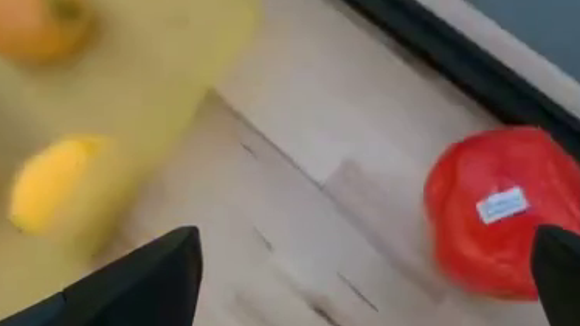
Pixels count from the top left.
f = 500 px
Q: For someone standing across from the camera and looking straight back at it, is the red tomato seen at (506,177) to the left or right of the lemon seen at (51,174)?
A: left
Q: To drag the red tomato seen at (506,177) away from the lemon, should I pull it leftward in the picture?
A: no
